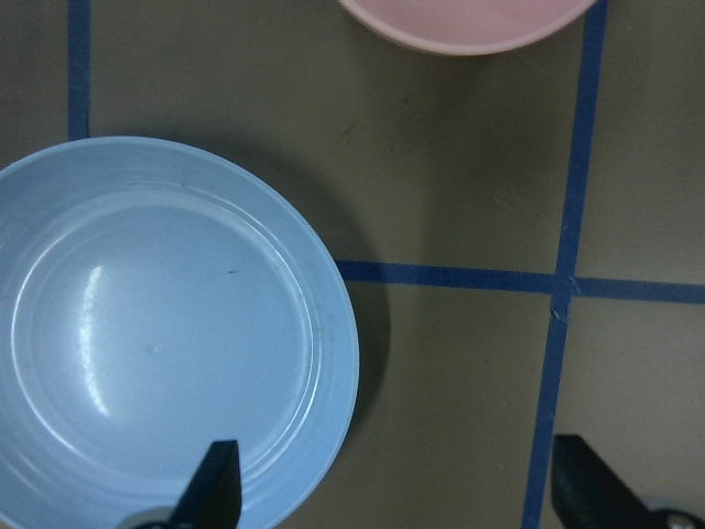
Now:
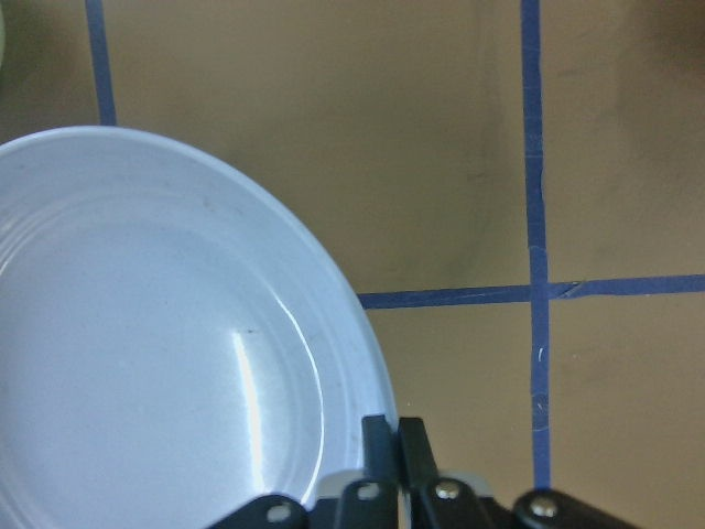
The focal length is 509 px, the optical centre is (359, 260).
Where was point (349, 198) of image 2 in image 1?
out of view
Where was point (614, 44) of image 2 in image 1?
out of view
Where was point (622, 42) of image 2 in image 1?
out of view
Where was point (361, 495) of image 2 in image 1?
on the gripper
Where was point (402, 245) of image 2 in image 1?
out of view
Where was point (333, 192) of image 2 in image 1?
out of view
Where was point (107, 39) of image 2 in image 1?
out of view
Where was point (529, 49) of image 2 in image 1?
out of view
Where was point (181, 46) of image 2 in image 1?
out of view
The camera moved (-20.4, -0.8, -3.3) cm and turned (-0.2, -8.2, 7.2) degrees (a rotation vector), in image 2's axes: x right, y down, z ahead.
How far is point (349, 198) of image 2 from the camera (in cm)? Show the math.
In image 1: out of view, so can't triangulate
Estimated depth ≈ 29.4 cm
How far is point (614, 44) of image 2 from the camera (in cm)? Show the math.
In image 1: out of view, so can't triangulate
Estimated depth ≈ 27.1 cm
